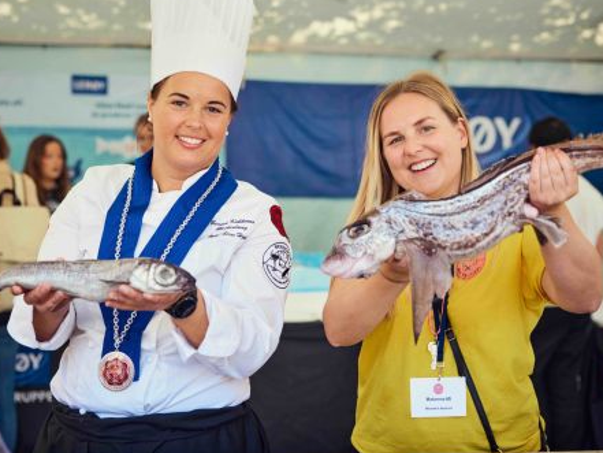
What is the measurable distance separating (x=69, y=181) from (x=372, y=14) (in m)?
2.48

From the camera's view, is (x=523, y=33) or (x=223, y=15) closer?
(x=223, y=15)

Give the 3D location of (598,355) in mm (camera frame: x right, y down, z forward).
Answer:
(1672, 724, 4442)

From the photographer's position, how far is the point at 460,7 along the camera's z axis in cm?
562

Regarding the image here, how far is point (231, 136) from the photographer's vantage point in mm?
6223

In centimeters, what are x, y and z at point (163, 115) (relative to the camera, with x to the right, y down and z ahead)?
(-35, -28, 196)

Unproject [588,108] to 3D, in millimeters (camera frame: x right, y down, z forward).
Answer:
(2399, -983, 6547)

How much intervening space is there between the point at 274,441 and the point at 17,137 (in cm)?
326

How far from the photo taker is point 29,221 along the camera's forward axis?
13.7ft

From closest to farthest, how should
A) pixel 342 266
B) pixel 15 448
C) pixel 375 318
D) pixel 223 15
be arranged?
1. pixel 342 266
2. pixel 375 318
3. pixel 223 15
4. pixel 15 448

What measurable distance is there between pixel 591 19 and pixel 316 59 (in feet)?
6.92

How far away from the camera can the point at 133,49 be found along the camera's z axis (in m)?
6.01

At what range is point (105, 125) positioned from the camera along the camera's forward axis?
6093 millimetres

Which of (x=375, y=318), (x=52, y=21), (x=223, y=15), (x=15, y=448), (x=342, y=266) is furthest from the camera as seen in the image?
(x=52, y=21)

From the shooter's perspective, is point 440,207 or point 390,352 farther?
point 390,352

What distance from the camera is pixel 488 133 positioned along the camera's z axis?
6462 millimetres

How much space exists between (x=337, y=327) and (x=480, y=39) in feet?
15.6

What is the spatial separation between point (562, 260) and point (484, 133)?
4.94 meters

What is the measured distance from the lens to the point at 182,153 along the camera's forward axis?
1.95 metres

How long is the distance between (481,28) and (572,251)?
457 centimetres

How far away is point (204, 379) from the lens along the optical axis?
6.25 feet

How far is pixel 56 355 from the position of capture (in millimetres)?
3800

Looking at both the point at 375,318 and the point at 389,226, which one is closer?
the point at 389,226
